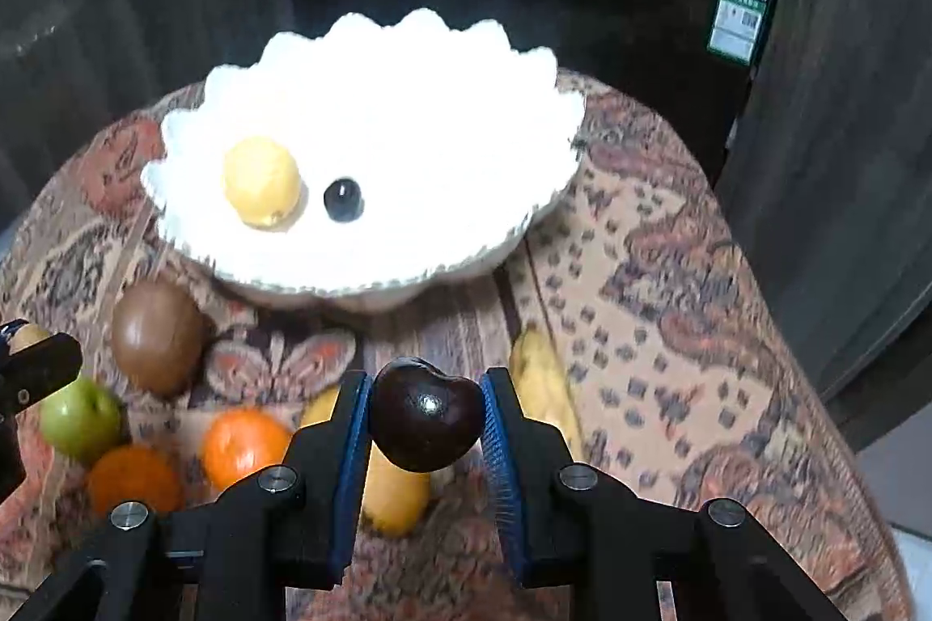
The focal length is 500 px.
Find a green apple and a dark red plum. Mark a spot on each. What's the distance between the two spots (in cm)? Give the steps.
Green apple: at (80, 420), depth ≈ 20.5 cm
Dark red plum: at (426, 412), depth ≈ 10.4 cm
Difference across the image ≈ 18.8 cm
Depth difference = 20.5 − 10.4 = 10.1 cm
Straight-line distance = √(difference across the image² + depth difference²) = √(18.8² + 10.1²) = 21.3 cm
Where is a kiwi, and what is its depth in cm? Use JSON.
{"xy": [157, 337], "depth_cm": 23.0}
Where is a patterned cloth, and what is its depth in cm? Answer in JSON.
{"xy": [661, 279], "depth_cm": 28.0}
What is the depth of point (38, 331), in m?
0.15
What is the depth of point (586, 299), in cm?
27.8
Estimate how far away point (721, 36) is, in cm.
37.0
